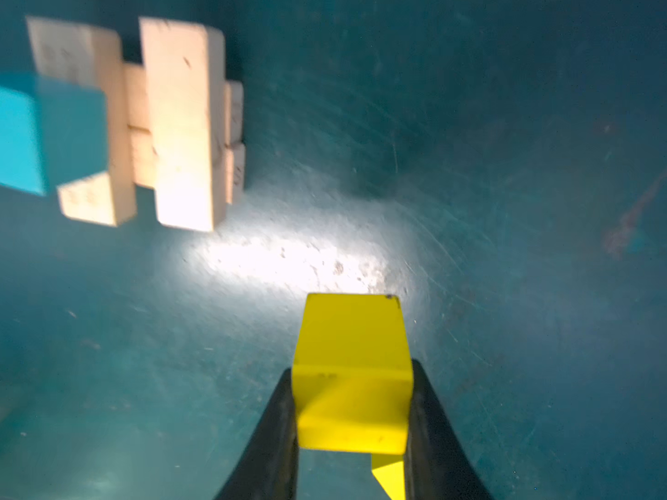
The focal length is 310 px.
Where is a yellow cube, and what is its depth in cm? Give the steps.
Pixel: (352, 367)
Opposite edges: (292, 372), (412, 375)
Apparent size = √((412 − 292)² + (375 − 372)²) = 120 px
Physical size ≈ 2.9 cm
Distance from the camera = focal length × physical size ÷ apparent size = 310 × 2.9 ÷ 120 = 7.5 cm
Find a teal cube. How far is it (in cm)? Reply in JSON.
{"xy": [25, 121], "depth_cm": 9.4}
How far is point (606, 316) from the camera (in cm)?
16.2
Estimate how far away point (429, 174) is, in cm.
14.7
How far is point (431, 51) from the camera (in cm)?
13.1
